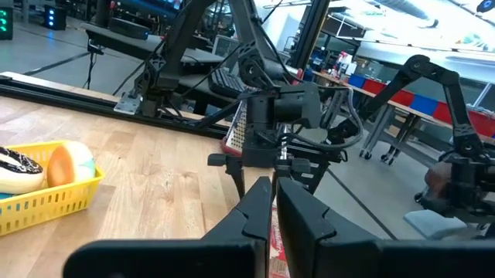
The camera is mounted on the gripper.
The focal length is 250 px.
[request] Forward gap along the approach axis between gripper tips and the yellow basket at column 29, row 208, in centimetres? Leave out the unit.
[reply] 13.7
[request] Do we move right or left to line up with the yellow basket?
[reply] left
[request] Based on the wrist camera, what up or down move of the end effector aligns it with the yellow basket, in centimetres? Leave out the unit. Positive means down.
[reply] 10.9
